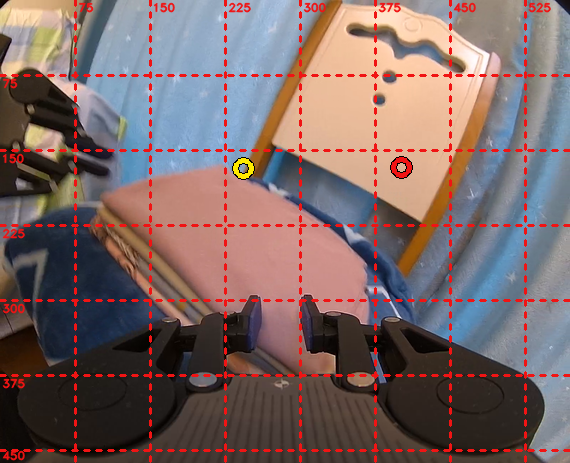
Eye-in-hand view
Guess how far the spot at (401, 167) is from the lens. 42.0 cm
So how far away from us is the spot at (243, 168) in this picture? 66.0 cm
